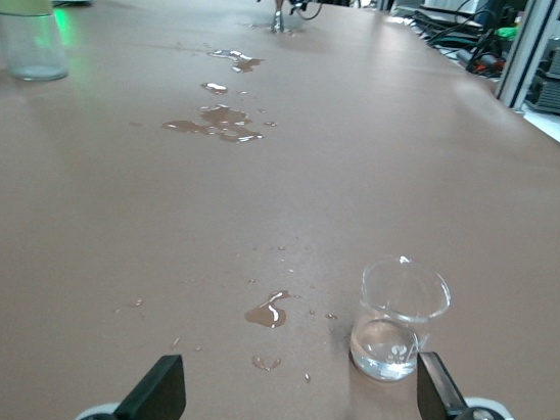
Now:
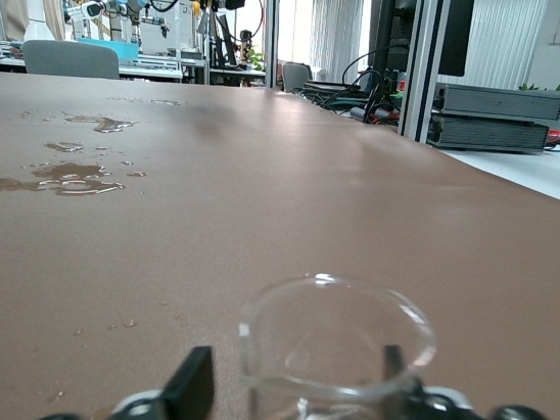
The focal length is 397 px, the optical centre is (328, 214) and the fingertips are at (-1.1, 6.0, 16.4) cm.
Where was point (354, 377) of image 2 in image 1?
[408, 311]
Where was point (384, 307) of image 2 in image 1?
[432, 281]
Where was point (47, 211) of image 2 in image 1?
[218, 154]
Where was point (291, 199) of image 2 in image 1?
[386, 162]
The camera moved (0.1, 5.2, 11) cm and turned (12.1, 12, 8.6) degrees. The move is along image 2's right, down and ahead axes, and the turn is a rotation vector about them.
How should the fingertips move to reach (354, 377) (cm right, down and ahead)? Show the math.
In image 1: (408, 311)
Lens distortion: small, but the shift is too small to rely on once the turn is undone
Estimated depth ≈ 16.2 cm
Right of the camera = (x − centre x) × depth / focal length = (354 − 328) × 16.2 / 397 = 1.1 cm
Down from the camera = (y − centre y) × depth / focal length = (377 − 214) × 16.2 / 397 = 6.7 cm
Offset = (right, down, depth) − fingertips = (1.1, 6.7, 16.2) − (-1.1, 6.0, 16.4) = (2.2, 0.7, -0.2) cm
Between the fingers? maybe
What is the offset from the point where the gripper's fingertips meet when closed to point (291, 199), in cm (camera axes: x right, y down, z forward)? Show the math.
In image 1: (386, 162)
Lens distortion: small
Without the rotation = (386, 162) rotated by (-12.1, -12, -8.6) degrees = (300, 245)
Disparity in y = 245 − 199 = 46 px
Pixels from centre = 245 − 214 = 31 px
Depth = (focal length × move down − pixels from centre × move ahead) / disparity = (397 × 5.2 − 31 × 11) / 46 = (2064.4 − 341) / 46 = 1723.4 / 46 = 37.5 cm
Right of the camera = (x − centre x) × depth / focal length = (291 − 328) × 37.5 / 397 = -3.5 cm
Down from the camera = (y − centre y) × depth / focal length = (199 − 214) × 37.5 / 397 = -1.4 cm
Offset = (right, down, depth) − fingertips = (-3.5, -1.4, 37.5) − (-1.1, 6.0, 16.4) = (-2.4, -7.4, 21.1) cm
Between the fingers? no
